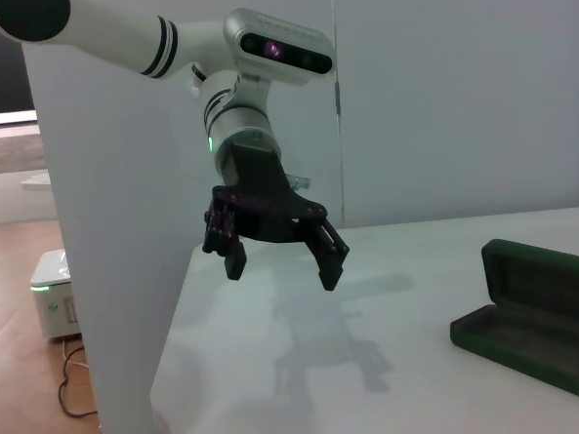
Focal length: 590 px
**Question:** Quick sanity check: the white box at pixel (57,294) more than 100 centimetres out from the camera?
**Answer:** Yes

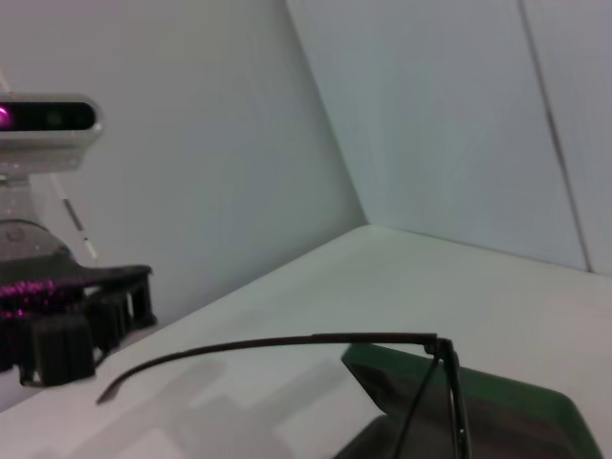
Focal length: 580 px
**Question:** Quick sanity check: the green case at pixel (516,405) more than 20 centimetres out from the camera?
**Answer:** Yes

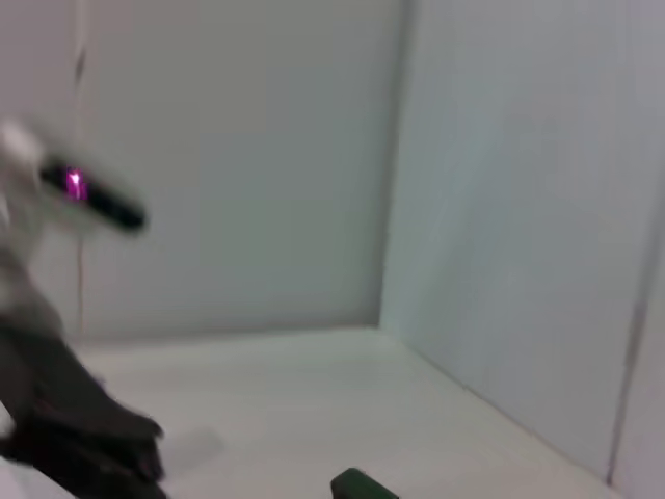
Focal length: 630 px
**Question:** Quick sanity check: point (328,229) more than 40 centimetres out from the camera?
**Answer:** Yes

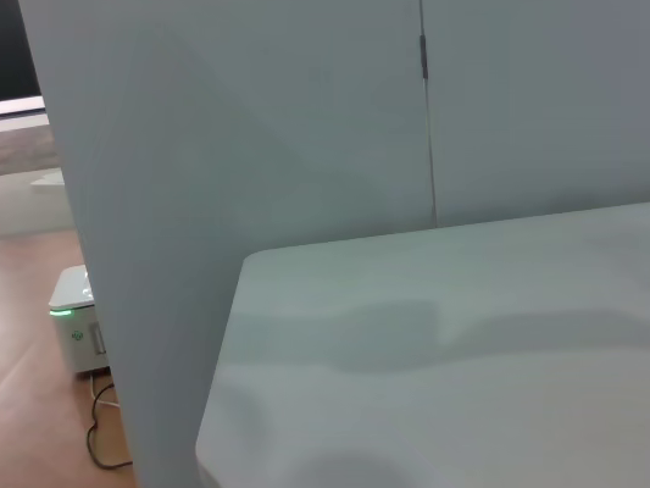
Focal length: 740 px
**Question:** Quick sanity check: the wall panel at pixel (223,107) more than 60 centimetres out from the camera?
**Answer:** Yes

